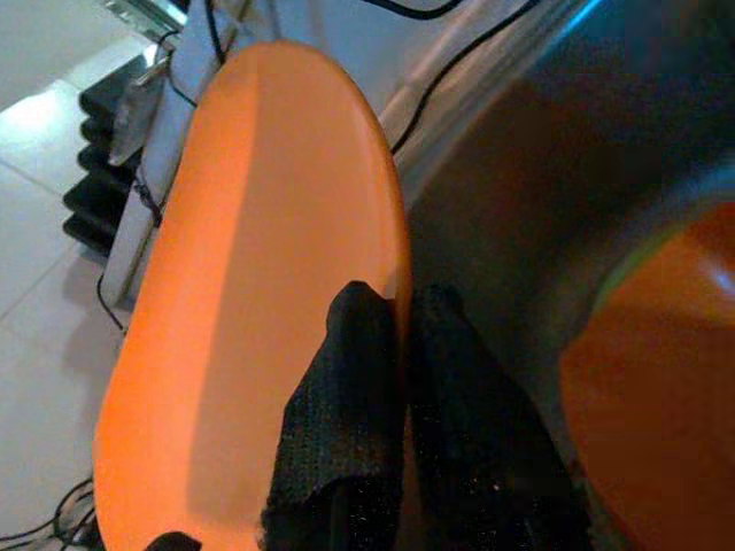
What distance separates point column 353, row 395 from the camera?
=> roughly 6.4 cm
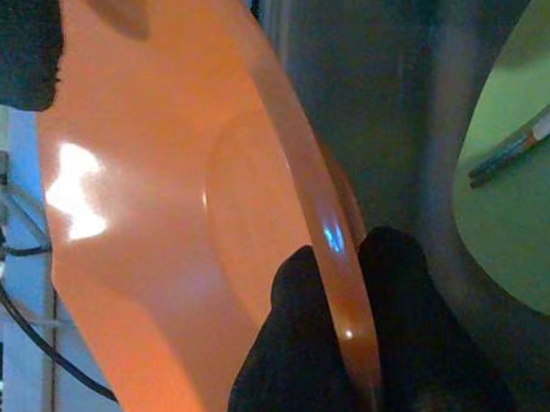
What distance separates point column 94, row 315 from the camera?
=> roughly 23.2 cm
